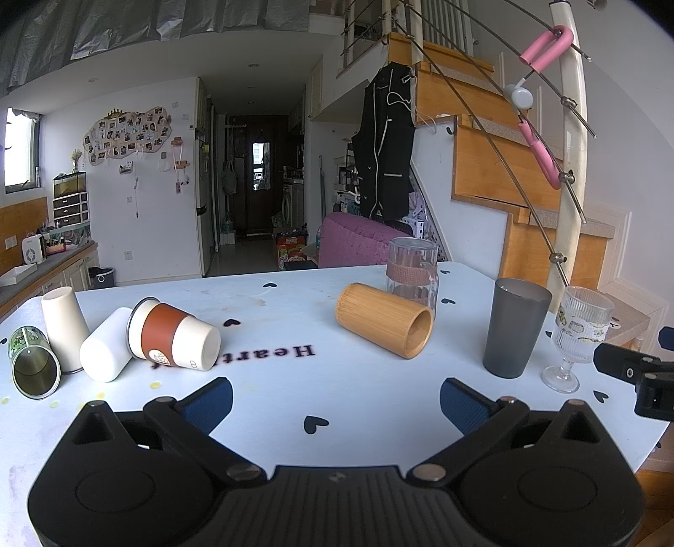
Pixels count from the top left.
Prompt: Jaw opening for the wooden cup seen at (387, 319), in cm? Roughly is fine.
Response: 7

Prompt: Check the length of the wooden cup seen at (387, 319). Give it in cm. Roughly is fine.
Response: 13

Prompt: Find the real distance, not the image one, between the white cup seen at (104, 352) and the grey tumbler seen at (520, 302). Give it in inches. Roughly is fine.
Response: 19

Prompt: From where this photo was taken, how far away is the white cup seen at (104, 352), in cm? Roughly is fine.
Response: 29

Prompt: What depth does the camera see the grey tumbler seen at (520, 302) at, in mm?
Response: 305

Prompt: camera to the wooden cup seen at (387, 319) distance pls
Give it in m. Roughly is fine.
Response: 0.38

